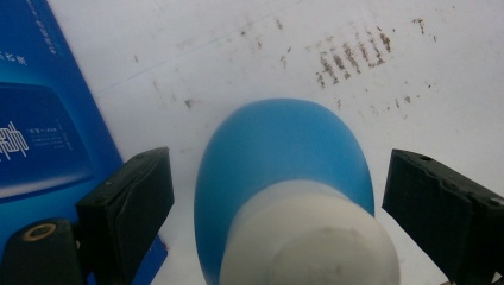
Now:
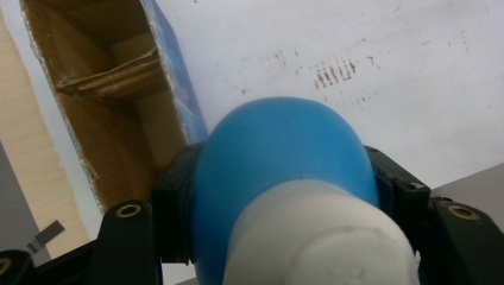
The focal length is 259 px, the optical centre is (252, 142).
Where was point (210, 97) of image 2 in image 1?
[132, 120]
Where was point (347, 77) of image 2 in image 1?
[377, 62]
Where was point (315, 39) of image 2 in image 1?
out of view
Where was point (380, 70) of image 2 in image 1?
[438, 43]
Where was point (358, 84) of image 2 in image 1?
[397, 73]
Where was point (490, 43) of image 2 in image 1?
out of view
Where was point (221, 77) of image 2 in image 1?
[147, 82]
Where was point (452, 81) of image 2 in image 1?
out of view
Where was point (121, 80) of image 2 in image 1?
out of view
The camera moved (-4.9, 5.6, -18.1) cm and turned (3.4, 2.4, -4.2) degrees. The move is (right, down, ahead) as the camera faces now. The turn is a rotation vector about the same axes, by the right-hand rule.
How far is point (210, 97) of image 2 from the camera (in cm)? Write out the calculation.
In image 1: (132, 120)
Lens distortion: small
With the camera's turn undone = (132, 120) rotated by (-3.4, -2.4, 4.2) degrees = (121, 126)
Disparity in x = 121 - 210 = -89 px
Pixels from centre = 121 - 252 = -131 px
Depth = (focal length * move right - pixels from centre * move ahead) / disparity = (259 * (-4.9) - (-131) * (-18.1)) / (-89) = (-1269.1 - 2371.1) / (-89) = -3640.2 / (-89) = 40.9 cm
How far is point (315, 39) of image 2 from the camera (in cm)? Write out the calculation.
In image 1: out of view, so can't triangulate
Depth by eye ~ 41.0 cm
